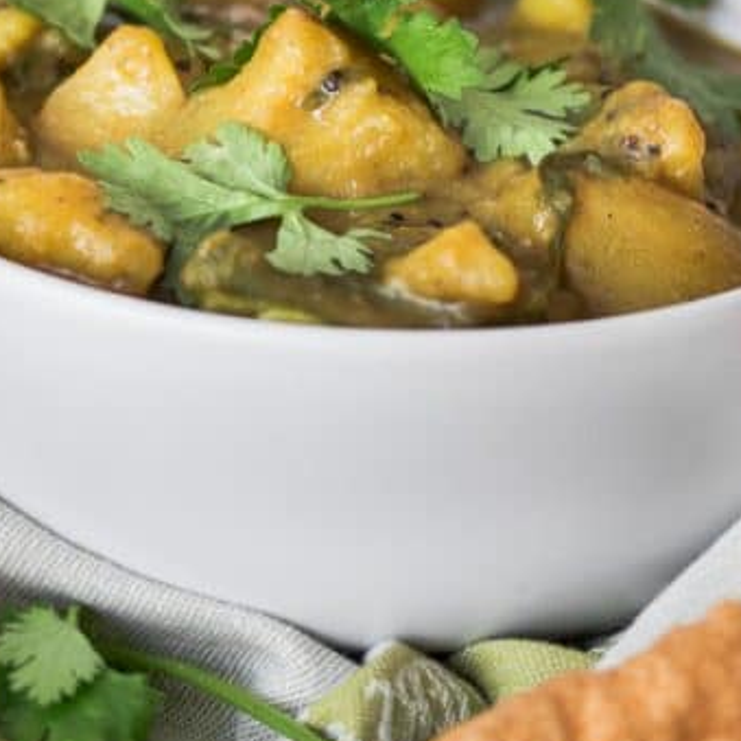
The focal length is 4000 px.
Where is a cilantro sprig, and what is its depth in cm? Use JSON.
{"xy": [112, 704], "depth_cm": 52.4}
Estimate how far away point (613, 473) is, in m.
0.538
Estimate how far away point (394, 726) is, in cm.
53.1
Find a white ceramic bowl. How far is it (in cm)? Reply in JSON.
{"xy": [315, 407], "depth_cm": 52.1}
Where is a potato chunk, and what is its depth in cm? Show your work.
Pixel: (326, 114)
Opposite edges: (195, 92), (464, 156)
Apparent size = √((464 - 195)² + (156 - 92)²) = 277 px
Real size ≈ 3.8 cm
Distance = focal length × real size / apparent size = 4000 × 3.8 / 277 = 54.9 cm
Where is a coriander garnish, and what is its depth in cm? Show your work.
Pixel: (237, 200)
Opposite edges: (79, 160), (381, 234)
Apparent size = √((381 - 79)² + (234 - 160)²) = 311 px
Real size ≈ 4.2 cm
Distance = focal length × real size / apparent size = 4000 × 4.2 / 311 = 54.0 cm
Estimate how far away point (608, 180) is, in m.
0.555
